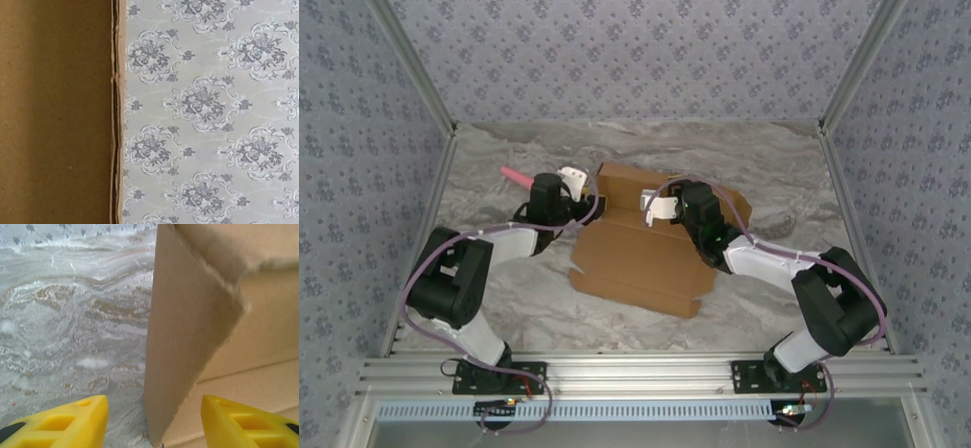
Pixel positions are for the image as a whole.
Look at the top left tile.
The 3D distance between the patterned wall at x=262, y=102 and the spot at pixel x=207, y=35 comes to 4.0 inches.
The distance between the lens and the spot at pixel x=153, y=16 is 18.2 inches.
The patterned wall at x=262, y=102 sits 17.5 inches from the camera.
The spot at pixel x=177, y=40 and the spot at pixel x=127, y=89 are 3.3 inches apart.
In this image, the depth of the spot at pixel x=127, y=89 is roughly 18.7 inches.
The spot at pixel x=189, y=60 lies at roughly 18.1 inches from the camera.
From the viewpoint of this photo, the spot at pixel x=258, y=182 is 17.9 inches away.
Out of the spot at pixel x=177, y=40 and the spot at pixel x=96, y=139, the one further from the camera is the spot at pixel x=177, y=40.
